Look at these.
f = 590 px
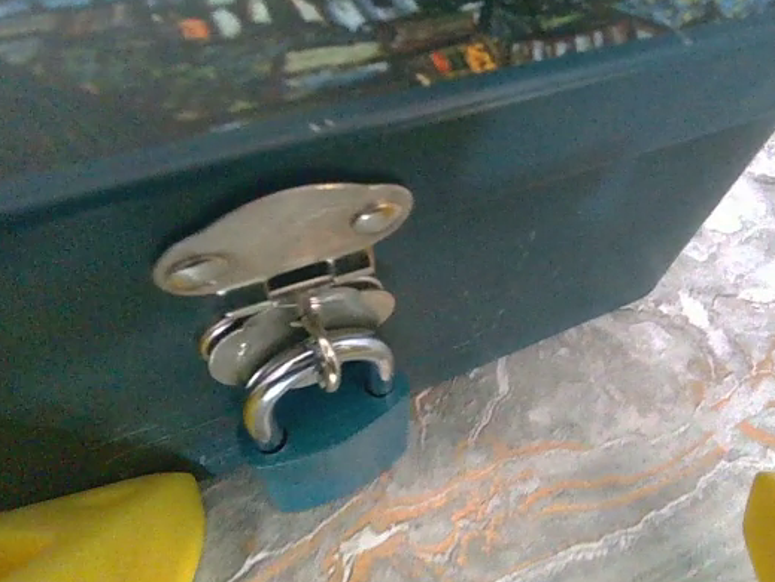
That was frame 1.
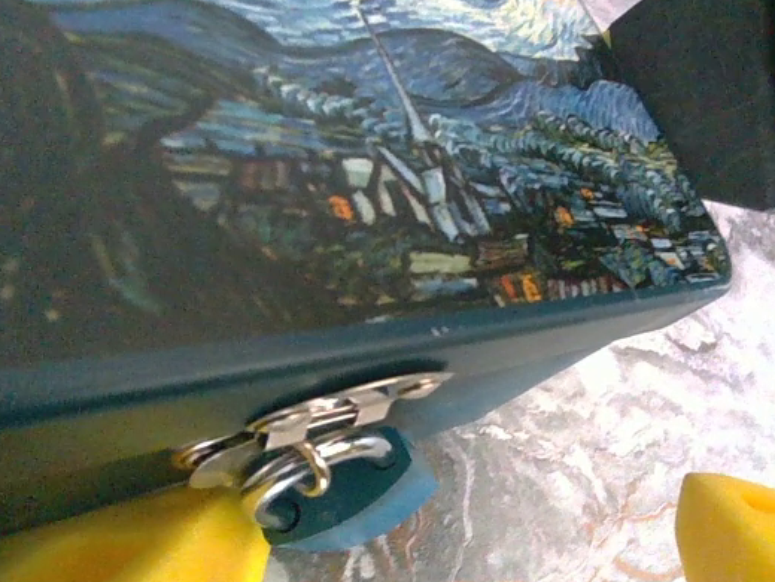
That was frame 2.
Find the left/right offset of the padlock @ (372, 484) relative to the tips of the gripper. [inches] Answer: Left by 0.6 in.
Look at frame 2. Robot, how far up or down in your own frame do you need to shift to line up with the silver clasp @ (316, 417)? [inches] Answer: Up by 1.2 in.
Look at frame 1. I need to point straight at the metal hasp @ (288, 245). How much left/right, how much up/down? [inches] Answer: Left by 0.7 in / up by 2.0 in.
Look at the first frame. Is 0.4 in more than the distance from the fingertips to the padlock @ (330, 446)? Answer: No.
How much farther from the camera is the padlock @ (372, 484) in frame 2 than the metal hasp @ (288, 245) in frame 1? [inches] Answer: 1.2 in.
